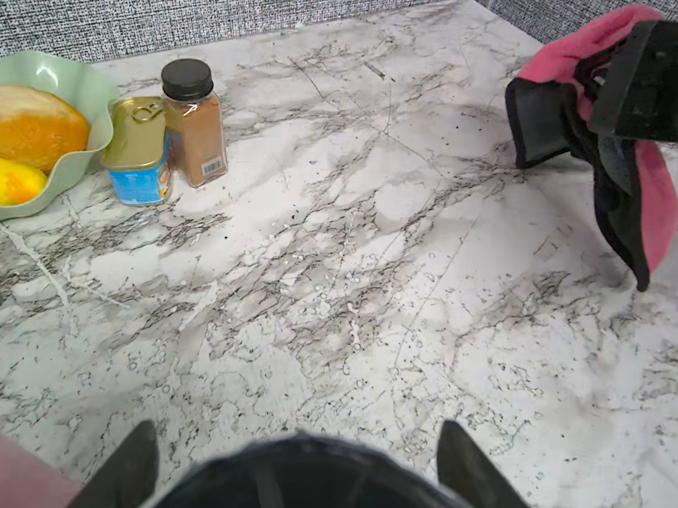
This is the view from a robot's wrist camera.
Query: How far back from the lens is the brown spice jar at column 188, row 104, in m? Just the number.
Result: 0.34
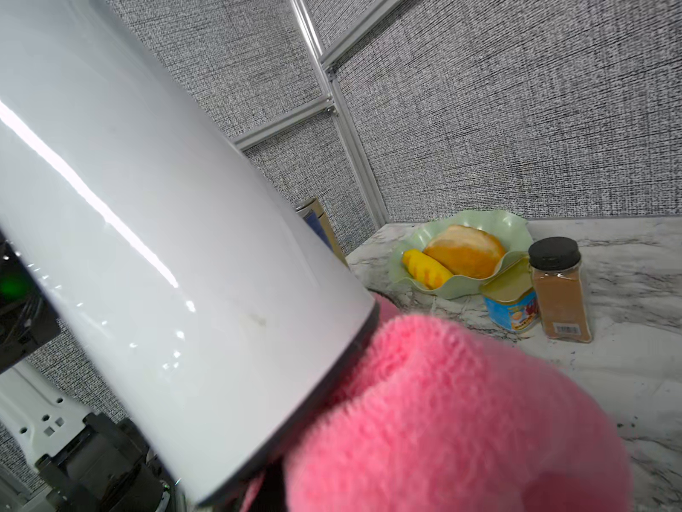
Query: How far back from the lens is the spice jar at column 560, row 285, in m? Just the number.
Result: 0.30
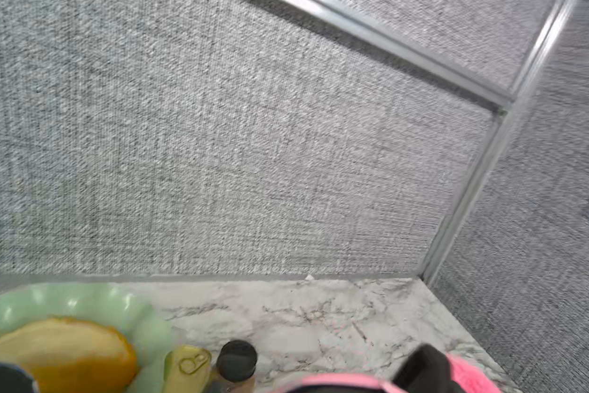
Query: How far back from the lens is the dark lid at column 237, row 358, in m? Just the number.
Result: 0.34
